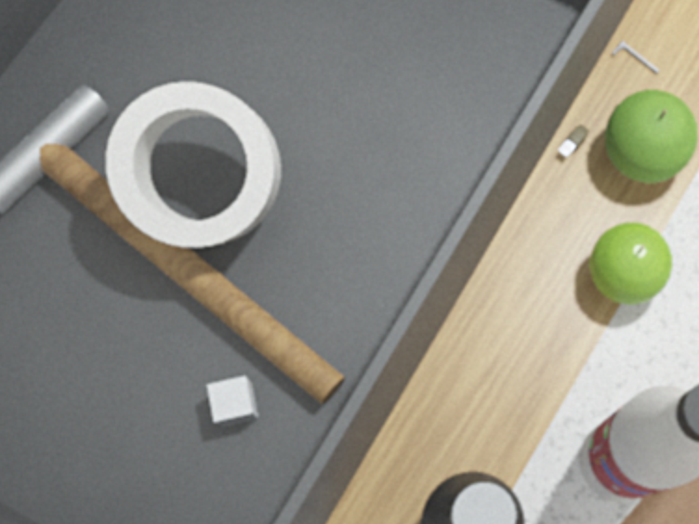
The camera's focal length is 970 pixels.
Depth estimate for the surface at (398, 125), please. Give it in meters. A rough figure will do. Leave out the unit.
Answer:
0.77
Give me the direct distance from the surface at (398, 125) to the surface at (112, 157). Give it in meters. A rough figure will do. Leave out the unit.
Answer:
0.22
Could you estimate how far the surface at (23, 393) is from the camera? Give it in meters. A rough figure will do. Leave out the unit.
Answer:
0.72
Not the pixel distance, the real one: how far is the surface at (183, 452) from the surface at (467, 196)? Give it in meters. A rough figure will do. Leave out the unit.
Answer:
0.28
Estimate how far from the lens the surface at (45, 402) is. Give it in meters. A rough figure will do. Leave out the unit.
Answer:
0.72
how far is the surface at (60, 342) from the surface at (45, 402) in real life
Give it in meters. A rough figure will do. Leave out the unit.
Answer:
0.04
How far away does the surface at (183, 452) sit from the point where this was shot? Give it in meters. A rough figure will do. Leave out the unit.
Answer:
0.70
